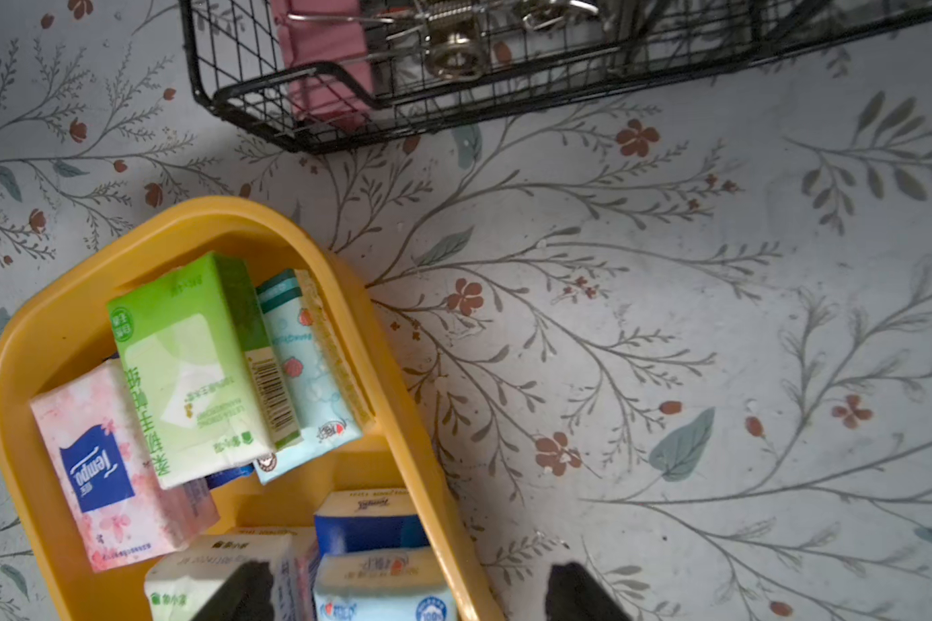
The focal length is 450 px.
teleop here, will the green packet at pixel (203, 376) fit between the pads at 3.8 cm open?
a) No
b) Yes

a)

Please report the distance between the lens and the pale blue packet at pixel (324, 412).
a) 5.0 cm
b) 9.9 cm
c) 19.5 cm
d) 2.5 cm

c)

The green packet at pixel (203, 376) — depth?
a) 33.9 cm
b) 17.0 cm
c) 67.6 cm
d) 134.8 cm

b)

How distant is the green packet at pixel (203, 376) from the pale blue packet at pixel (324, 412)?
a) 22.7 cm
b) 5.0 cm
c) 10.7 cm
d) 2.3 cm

b)

